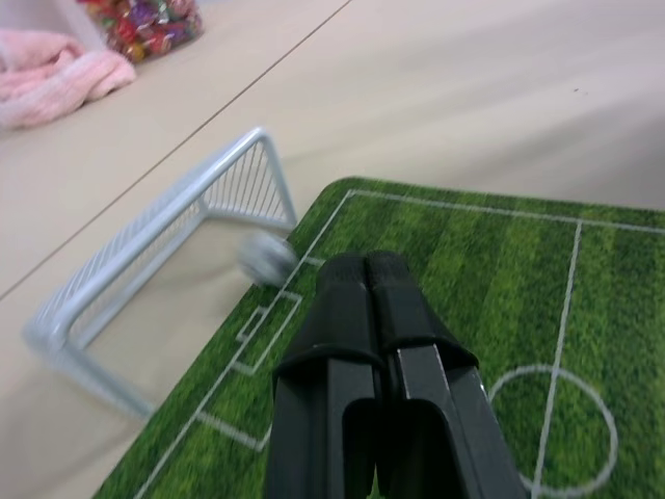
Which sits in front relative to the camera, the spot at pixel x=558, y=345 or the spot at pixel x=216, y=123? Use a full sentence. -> Of the spot at pixel x=558, y=345 and the spot at pixel x=216, y=123, the one in front from the camera's view is the spot at pixel x=558, y=345.
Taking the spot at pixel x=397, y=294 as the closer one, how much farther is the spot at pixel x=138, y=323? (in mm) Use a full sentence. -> The spot at pixel x=138, y=323 is more remote from the camera than the spot at pixel x=397, y=294 by 124 mm.
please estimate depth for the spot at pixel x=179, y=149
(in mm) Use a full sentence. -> Measured from the camera, the spot at pixel x=179, y=149 is 331 mm away.
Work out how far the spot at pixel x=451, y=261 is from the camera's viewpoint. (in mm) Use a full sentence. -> From where the picture was taken, the spot at pixel x=451, y=261 is about 160 mm away.
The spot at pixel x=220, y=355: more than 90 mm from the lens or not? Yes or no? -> Yes
